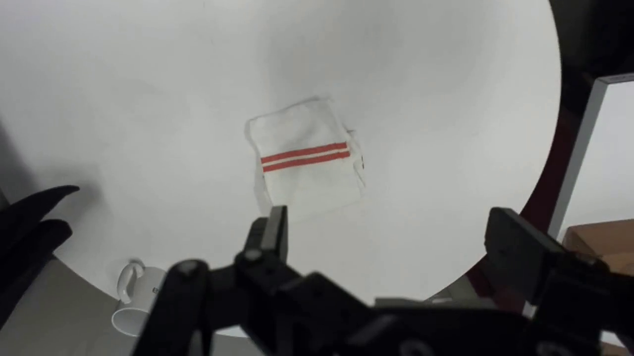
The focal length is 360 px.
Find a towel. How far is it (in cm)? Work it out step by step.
Pixel: (309, 172)
Edges: (256, 175), (358, 142)
Apparent size = √((358 − 256)² + (175 − 142)²) = 107 px
Real size ≈ 17.5 cm
Distance = focal length × real size / apparent size = 360 × 17.5 / 107 = 58.9 cm
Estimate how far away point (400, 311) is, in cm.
9.1
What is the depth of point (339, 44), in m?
0.496
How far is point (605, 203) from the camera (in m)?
0.626
